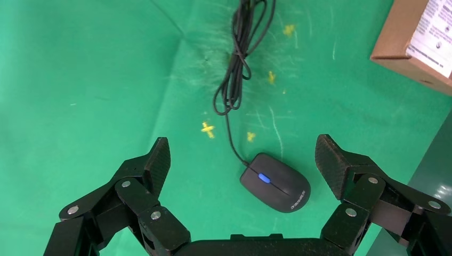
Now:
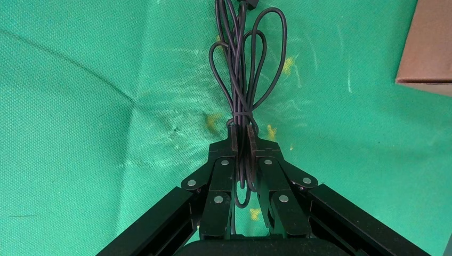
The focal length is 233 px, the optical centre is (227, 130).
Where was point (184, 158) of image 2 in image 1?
[209, 81]
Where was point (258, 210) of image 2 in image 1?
[253, 134]
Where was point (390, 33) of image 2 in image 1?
[371, 20]
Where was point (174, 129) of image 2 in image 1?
[205, 59]
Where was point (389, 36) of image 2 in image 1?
[369, 22]
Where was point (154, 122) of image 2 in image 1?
[193, 51]
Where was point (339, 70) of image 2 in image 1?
[327, 40]
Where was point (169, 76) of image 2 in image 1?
[208, 21]
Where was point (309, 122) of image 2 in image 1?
[300, 76]
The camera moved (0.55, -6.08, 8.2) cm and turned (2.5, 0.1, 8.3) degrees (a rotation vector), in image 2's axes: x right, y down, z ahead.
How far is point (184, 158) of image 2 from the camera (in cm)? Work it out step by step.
Same point in image 1: (209, 81)
Lens distortion: small
Corrected for the turn = (209, 81) rotated by (-2.5, -0.1, -8.3) degrees = (203, 95)
Disparity in y = 95 − 158 = -63 px
Pixels from centre = 95 − 130 = -35 px
Depth = (focal length × move down − pixels from centre × move ahead) ÷ disparity = (233 × (-6.08) − (-35) × 8.2) ÷ (-63) = (-1416.64 − (-287)) ÷ (-63) = -1129.64 ÷ (-63) = 17.9 cm
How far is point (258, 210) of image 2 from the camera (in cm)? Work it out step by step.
Same point in image 1: (253, 134)
Lens distortion: small
Corrected for the turn = (253, 134) rotated by (-2.5, -0.1, -8.3) degrees = (254, 140)
Disparity in y = 140 − 210 = -70 px
Pixels from centre = 140 − 130 = 10 px
Depth = (focal length × move down − pixels from centre × move ahead) ÷ disparity = (233 × (-6.08) − 10 × 8.2) ÷ (-70) = (-1416.64 − 82) ÷ (-70) = -1498.64 ÷ (-70) = 21.4 cm
